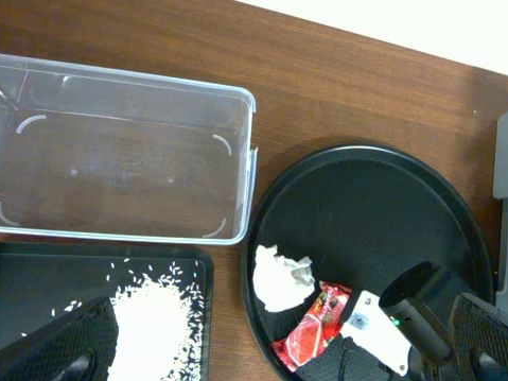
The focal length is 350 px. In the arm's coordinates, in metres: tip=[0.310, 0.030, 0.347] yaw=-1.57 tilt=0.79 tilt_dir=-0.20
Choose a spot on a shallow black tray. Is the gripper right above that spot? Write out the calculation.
Shallow black tray: pixel (11, 280)
Going straight down, the gripper lands at: (231, 304)
Gap right in the image ≈ -0.250 m
Gap up in the image ≈ 0.022 m
Image right, in the arm's axes = (cos(yaw), sin(yaw)) = (cos(-1.57), sin(-1.57)) = (0.001, -1.000)
Image up, in the arm's axes = (-sin(yaw), cos(yaw)) = (1.000, 0.001)
Move = gap right × image right + gap up × image up = -0.250 × (0.001, -1.000) + 0.022 × (1.000, 0.001) = (0.022, 0.250) m
Target = tip + move = (0.310, 0.030) + (0.022, 0.250) = (0.332, 0.280) m
Distance to move = √(0.022² + 0.250²) = 0.251 m
Lined up (within 0.02 m)? 0.251 ≥ 0.02, so no
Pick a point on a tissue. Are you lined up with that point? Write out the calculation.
Tissue: pixel (283, 280)
Going straight down, the gripper lands at: (231, 304)
Gap right in the image ≈ 0.066 m
Gap up in the image ≈ 0.030 m
Image right, in the arm's axes = (cos(yaw), sin(yaw)) = (cos(-1.57), sin(-1.57)) = (0.001, -1.000)
Image up, in the arm's axes = (-sin(yaw), cos(yaw)) = (1.000, 0.001)
Move = gap right × image right + gap up × image up = 0.066 × (0.001, -1.000) + 0.030 × (1.000, 0.001) = (0.030, -0.066) m
Target = tip + move = (0.310, 0.030) + (0.030, -0.066) = (0.340, -0.036) m
Distance to move = √(0.030² + (-0.066)²) = 0.072 m
Lined up (within 0.02 m)? 0.072 ≥ 0.02, so no
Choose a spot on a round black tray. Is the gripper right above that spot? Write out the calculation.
Round black tray: pixel (360, 210)
Going straight down, the gripper lands at: (231, 304)
Gap right in the image ≈ 0.179 m
Gap up in the image ≈ 0.132 m
Image right, in the arm's axes = (cos(yaw), sin(yaw)) = (cos(-1.57), sin(-1.57)) = (0.001, -1.000)
Image up, in the arm's axes = (-sin(yaw), cos(yaw)) = (1.000, 0.001)
Move = gap right × image right + gap up × image up = 0.179 × (0.001, -1.000) + 0.132 × (1.000, 0.001) = (0.132, -0.179) m
Target = tip + move = (0.310, 0.030) + (0.132, -0.179) = (0.442, -0.149) m
Distance to move = √(0.132² + (-0.179)²) = 0.222 m
Lined up (within 0.02 m)? 0.222 ≥ 0.02, so no
